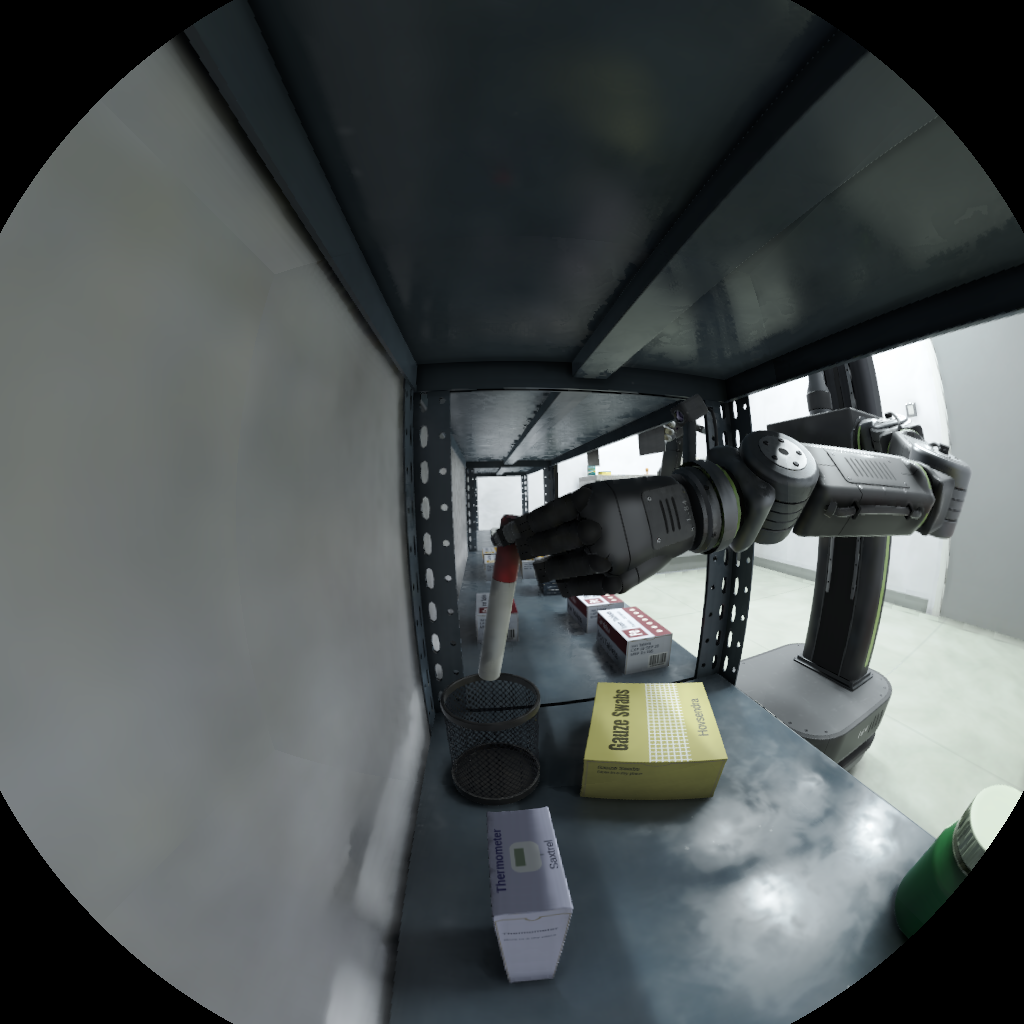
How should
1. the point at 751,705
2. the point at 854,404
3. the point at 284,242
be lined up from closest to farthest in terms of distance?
the point at 284,242, the point at 751,705, the point at 854,404

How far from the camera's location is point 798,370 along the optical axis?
25.4cm

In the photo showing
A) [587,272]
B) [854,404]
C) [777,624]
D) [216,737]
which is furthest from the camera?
[777,624]

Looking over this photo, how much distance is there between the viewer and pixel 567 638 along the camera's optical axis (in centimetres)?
59.4

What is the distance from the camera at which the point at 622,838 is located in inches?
6.95

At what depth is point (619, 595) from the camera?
2383mm

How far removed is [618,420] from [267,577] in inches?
27.30

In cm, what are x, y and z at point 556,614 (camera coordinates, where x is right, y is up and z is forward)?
(9.5, -21.8, 72.3)

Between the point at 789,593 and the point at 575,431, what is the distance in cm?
227.2

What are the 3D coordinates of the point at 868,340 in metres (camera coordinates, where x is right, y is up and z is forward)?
(0.301, 0.145, 0.159)

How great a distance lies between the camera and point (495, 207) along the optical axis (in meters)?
0.127

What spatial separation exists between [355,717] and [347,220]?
0.262 m

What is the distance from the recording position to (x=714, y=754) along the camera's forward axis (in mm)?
203

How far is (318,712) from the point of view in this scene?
11.9 cm

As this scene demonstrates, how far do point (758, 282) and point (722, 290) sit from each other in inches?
1.14

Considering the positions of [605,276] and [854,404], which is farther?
[854,404]

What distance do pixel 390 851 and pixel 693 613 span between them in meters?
2.128

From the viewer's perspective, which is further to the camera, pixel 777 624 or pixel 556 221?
pixel 777 624

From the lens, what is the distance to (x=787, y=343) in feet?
0.792

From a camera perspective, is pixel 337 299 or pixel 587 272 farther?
pixel 587 272

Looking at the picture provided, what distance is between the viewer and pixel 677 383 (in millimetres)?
374

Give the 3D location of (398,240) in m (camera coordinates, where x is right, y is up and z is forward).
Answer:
(-0.062, 0.149, 0.145)

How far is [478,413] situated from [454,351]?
0.287 meters
